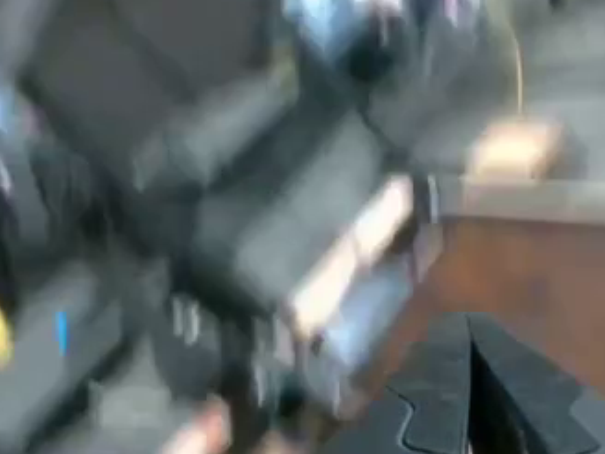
Prompt: For this image, is the camera closer to pixel 478,323 or not, when compared with pixel 176,403? Yes or no?
Response: yes

Prompt: Tell me: pixel 91,403 or pixel 452,11, which is nearer the camera? Answer in a sentence.
Response: Pixel 91,403 and pixel 452,11 differ in depth, and the closer of them is pixel 91,403.

Prompt: Length of the straight line joining pixel 32,388 and pixel 91,403? Answer in a sentence.
Response: The segment joining pixel 32,388 and pixel 91,403 has a length of 0.097 meters.

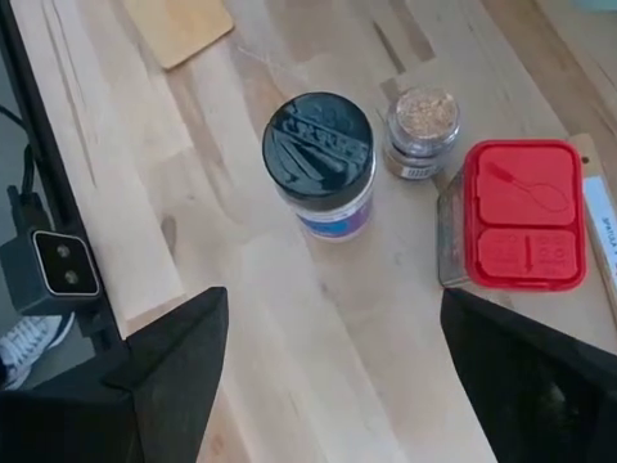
Prompt: For this image, is the camera closer to pixel 444,380 or not, when compared with pixel 525,440? Yes or no?
Response: no

Prompt: Tell me: pixel 108,41 or pixel 387,179, which is nearer the camera? Answer in a sentence.
Response: Pixel 108,41 and pixel 387,179 differ in depth, and the closer of them is pixel 387,179.

Prompt: Length of the straight line joining pixel 242,45 and pixel 355,196? Answer in a sentence.
Response: The segment joining pixel 242,45 and pixel 355,196 has a length of 0.190 meters.

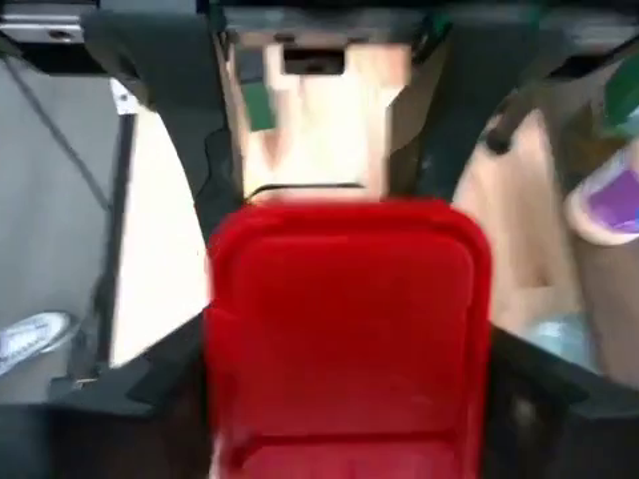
Prompt: For this image, is the camera closer to pixel 345,113 or not, when compared with pixel 91,155? Yes or no?
Response: yes

Prompt: Tell me: pixel 133,120 or pixel 76,249, which is nearer the camera? Answer in a sentence.
Response: Pixel 133,120 and pixel 76,249 differ in depth, and the closer of them is pixel 133,120.

Prompt: Length of the straight line joining pixel 76,249 and pixel 1,132? Answer in a sentence.
Response: The segment joining pixel 76,249 and pixel 1,132 has a length of 0.578 meters.

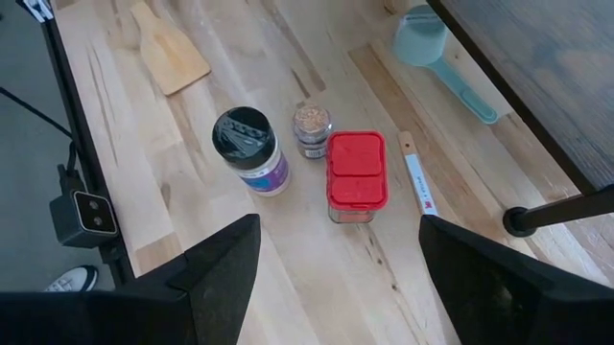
Prompt: For this image, is the camera closer to pixel 546,142 or not, when compared with pixel 304,154? Yes or no?
Response: yes

Prompt: Tell me: pixel 414,327 or pixel 161,217, which is nearer the camera? Answer in a sentence.
Response: Pixel 414,327 and pixel 161,217 differ in depth, and the closer of them is pixel 414,327.

Prompt: Length of the straight line joining pixel 414,327 and pixel 469,253? Answer in a sentence.
Response: The segment joining pixel 414,327 and pixel 469,253 has a length of 0.248 meters.

